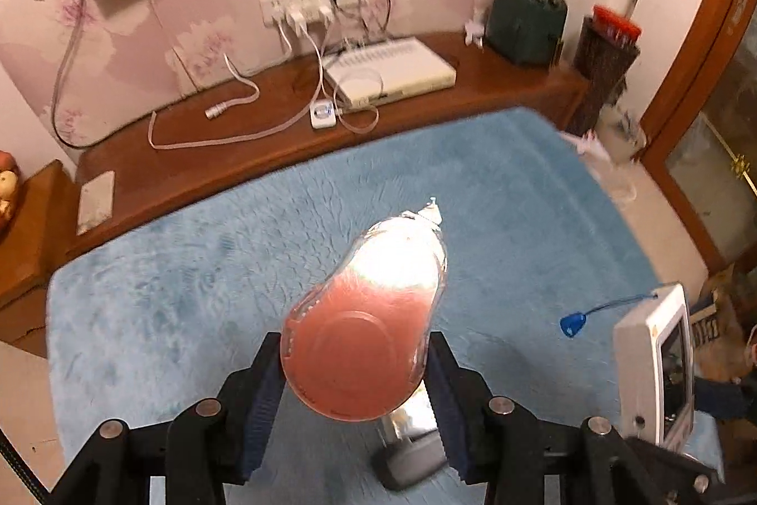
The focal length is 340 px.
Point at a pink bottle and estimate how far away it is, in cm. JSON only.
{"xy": [368, 327], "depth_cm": 10.4}
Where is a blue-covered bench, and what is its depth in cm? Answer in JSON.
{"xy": [184, 304], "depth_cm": 28.1}
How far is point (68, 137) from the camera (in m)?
0.768
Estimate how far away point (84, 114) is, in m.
0.743
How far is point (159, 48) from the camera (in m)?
0.713
